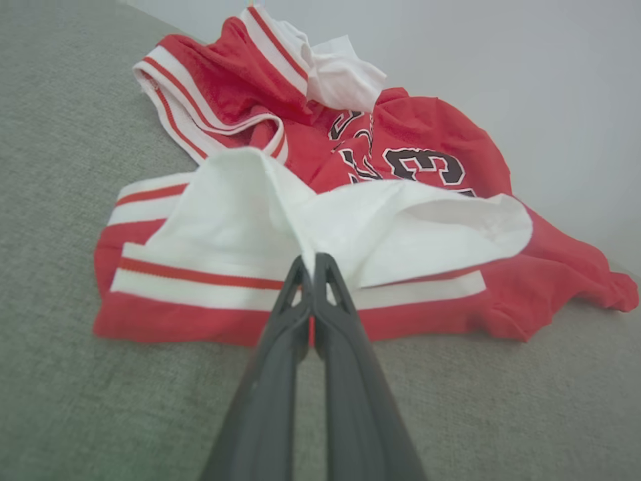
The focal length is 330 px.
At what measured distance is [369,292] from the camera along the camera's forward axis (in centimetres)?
14.1

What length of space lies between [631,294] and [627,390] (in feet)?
0.391

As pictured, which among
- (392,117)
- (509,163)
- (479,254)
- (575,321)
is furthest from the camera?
(509,163)

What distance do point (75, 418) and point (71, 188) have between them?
0.302 ft

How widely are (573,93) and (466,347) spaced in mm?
521

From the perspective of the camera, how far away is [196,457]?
0.096 metres

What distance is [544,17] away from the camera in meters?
0.438

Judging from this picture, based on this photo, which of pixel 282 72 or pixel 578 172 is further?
pixel 578 172

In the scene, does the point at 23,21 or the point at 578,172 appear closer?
the point at 23,21

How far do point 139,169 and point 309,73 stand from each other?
5.27 inches

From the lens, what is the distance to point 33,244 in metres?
0.112

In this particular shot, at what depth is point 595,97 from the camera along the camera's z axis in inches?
19.61

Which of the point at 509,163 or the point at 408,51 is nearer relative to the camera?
the point at 408,51

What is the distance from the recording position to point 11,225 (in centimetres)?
11.3

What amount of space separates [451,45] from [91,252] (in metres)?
0.514

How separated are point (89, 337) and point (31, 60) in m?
0.177

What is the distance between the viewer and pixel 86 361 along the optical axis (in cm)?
9.8

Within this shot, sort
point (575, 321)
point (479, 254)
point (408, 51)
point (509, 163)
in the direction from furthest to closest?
point (509, 163) > point (408, 51) > point (575, 321) > point (479, 254)

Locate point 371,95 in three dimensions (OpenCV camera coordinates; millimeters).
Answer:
(36, -102, 235)

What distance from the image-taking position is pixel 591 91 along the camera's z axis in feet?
1.616

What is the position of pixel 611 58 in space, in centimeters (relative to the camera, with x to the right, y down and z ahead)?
(41.5, -26.0, 46.5)

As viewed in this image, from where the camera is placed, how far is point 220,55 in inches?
7.29

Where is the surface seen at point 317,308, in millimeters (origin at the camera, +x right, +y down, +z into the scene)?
(-1, 17, 81)
